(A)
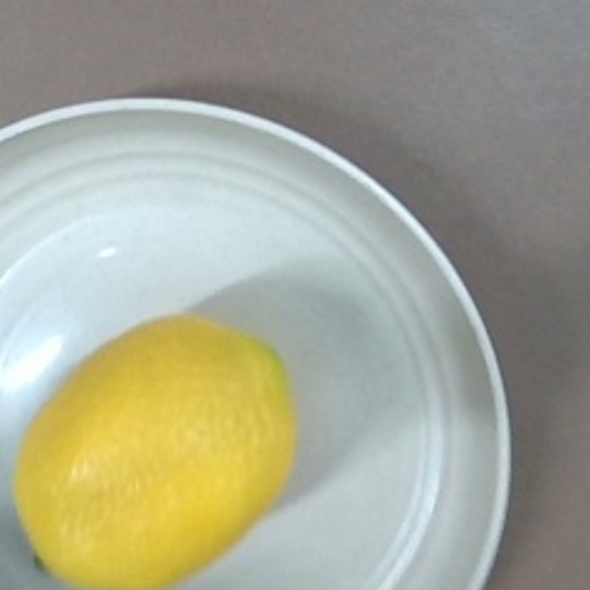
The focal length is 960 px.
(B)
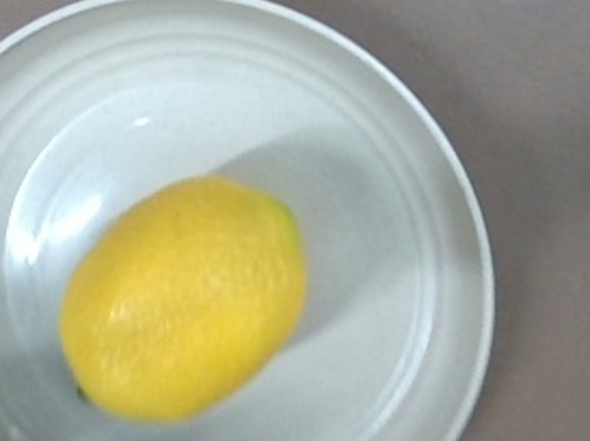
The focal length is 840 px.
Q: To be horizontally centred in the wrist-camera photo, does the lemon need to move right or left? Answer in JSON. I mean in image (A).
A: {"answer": "right"}
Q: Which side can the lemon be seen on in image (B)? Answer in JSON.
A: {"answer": "left"}
